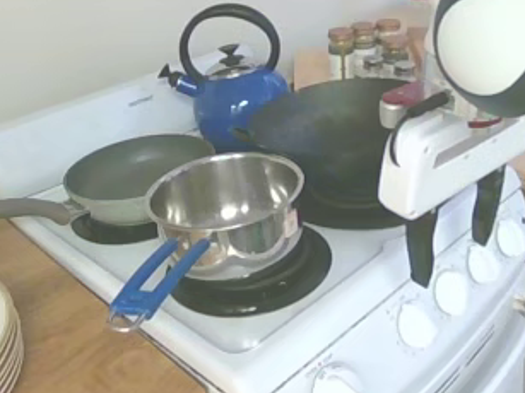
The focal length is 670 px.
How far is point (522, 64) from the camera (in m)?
0.41
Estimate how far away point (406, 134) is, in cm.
54.4
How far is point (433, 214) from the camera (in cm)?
59.7
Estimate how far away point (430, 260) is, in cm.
62.6
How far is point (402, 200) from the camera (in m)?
0.56
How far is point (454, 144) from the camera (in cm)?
57.6
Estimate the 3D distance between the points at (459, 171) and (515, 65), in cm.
20.0
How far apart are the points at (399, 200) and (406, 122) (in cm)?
6.8
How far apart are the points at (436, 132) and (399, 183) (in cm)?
5.2
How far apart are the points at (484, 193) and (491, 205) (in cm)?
1.4
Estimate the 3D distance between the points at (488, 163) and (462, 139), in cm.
5.6
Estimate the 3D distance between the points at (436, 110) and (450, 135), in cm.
2.4
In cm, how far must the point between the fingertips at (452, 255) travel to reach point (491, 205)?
6.3
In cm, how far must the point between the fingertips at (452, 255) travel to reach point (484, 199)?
6.5
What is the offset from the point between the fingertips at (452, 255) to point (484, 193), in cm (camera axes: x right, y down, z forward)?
3.1, -6.2, -0.3
